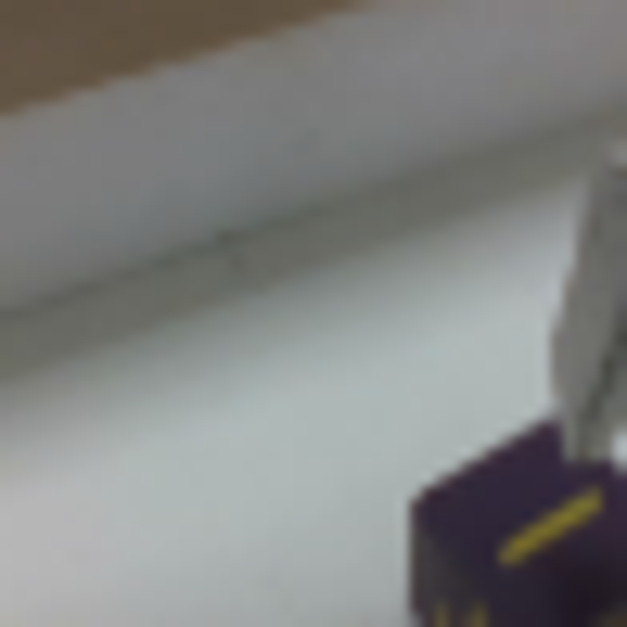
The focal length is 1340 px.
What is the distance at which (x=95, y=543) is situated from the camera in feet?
0.886

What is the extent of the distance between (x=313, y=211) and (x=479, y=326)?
5.0cm

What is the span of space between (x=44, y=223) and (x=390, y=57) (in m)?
0.082

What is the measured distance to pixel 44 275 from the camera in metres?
0.298

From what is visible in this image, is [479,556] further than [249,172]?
No

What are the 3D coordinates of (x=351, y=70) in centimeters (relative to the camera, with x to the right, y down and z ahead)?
(0.8, -5.2, 28.9)

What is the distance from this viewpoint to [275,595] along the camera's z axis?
0.262m

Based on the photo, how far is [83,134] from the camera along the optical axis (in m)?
0.273

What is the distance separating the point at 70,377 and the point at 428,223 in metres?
0.090

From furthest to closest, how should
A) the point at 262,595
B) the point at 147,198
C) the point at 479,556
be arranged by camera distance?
1. the point at 147,198
2. the point at 262,595
3. the point at 479,556

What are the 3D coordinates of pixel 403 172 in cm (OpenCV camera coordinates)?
(2.1, -3.3, 32.0)

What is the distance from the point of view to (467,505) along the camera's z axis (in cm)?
22.9

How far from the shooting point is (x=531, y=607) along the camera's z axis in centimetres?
21.7

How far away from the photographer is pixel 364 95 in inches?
11.67

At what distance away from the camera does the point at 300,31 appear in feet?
0.899

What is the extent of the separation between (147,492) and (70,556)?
0.020 meters

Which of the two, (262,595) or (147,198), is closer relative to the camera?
(262,595)

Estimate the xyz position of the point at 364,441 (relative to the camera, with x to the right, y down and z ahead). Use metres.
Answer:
(0.011, 0.027, 0.282)

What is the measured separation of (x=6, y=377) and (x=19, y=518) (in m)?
0.036

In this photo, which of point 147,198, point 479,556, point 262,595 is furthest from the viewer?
point 147,198

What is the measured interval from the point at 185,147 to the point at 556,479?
0.359 feet

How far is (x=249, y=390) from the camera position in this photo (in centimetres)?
29.1
